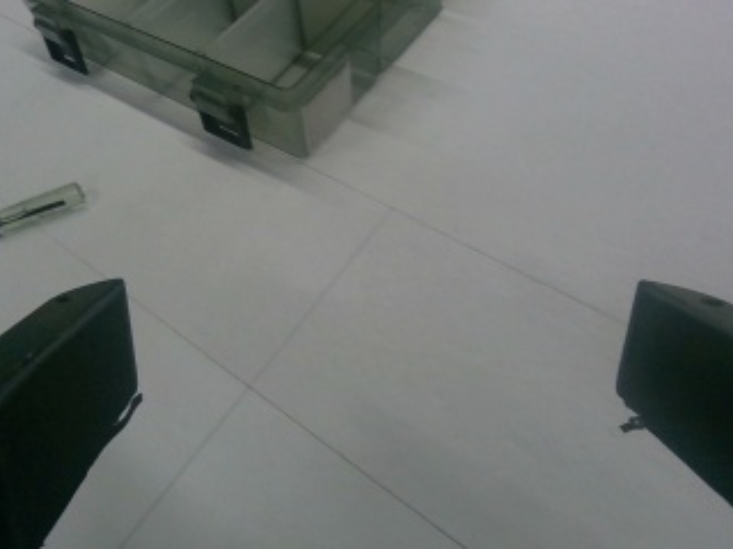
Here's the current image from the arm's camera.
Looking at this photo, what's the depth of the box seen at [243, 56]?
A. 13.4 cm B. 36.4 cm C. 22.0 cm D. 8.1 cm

C

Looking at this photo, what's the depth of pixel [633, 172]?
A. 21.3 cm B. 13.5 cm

A

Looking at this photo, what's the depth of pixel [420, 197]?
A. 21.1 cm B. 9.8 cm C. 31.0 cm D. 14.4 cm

A

